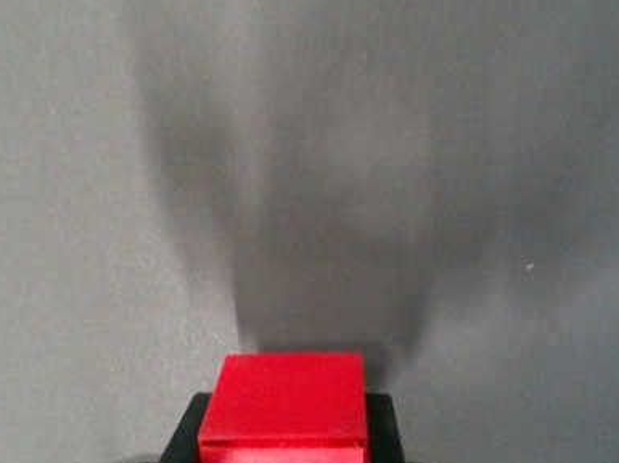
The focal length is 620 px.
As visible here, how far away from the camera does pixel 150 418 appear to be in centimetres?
19.2

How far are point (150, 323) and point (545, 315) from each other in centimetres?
11.4

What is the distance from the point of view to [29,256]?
17.8cm

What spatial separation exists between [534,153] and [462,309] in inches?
1.89

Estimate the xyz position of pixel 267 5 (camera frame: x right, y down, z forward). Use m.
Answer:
(-0.010, -0.057, 0.155)

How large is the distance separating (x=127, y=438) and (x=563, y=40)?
0.554 ft

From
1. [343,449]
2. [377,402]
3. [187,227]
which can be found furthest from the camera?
[187,227]

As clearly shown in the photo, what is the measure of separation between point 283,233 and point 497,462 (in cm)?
9.8

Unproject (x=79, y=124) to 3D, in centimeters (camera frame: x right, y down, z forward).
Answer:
(-6.2, -2.9, 16.7)

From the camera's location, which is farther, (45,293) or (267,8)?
(45,293)

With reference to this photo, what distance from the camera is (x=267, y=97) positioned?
0.16 m

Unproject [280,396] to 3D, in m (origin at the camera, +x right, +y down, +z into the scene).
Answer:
(-0.007, 0.038, 0.145)

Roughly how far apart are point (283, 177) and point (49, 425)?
108mm

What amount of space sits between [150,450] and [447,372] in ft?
0.31

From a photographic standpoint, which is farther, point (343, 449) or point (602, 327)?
point (602, 327)

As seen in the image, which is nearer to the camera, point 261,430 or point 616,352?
point 261,430

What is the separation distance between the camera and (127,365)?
0.19 metres

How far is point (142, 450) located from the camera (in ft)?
0.64

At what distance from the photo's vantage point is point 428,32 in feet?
0.51

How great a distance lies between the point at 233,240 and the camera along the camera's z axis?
0.573 feet

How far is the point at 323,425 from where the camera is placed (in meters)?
0.13

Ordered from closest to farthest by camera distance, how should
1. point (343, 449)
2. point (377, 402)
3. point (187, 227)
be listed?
point (343, 449)
point (377, 402)
point (187, 227)

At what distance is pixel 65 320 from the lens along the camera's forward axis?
0.603 ft
